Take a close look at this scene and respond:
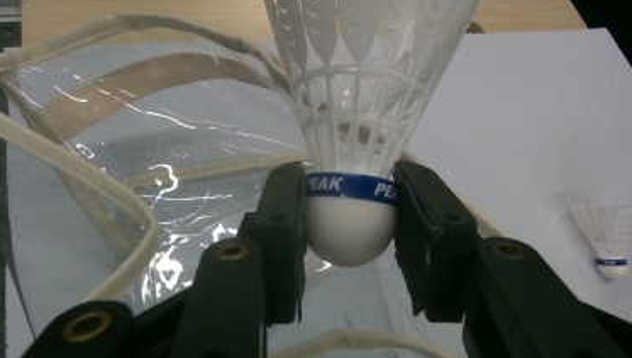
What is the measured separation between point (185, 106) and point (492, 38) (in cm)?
41.1

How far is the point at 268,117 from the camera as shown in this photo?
363 mm

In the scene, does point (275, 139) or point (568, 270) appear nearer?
point (275, 139)

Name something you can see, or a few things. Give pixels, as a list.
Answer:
- shuttlecock (360, 119)

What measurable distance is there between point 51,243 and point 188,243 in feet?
0.336

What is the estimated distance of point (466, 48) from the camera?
0.474m

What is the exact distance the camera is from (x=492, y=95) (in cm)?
45.7

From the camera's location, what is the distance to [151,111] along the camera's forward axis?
1.089ft

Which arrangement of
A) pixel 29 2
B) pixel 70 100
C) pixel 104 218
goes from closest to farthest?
pixel 70 100 < pixel 104 218 < pixel 29 2

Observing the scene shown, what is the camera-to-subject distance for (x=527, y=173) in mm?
429

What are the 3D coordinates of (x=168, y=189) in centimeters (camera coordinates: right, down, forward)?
(-12.6, 0.9, 31.3)

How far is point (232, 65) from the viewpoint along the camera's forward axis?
9.59 inches

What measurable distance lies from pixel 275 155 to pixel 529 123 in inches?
12.94

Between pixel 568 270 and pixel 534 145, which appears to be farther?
pixel 534 145

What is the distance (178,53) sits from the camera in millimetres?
246

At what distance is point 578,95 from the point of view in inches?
19.78

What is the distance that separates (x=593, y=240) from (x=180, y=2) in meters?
0.524

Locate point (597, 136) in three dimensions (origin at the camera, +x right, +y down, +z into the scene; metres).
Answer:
(0.372, -0.056, 0.484)
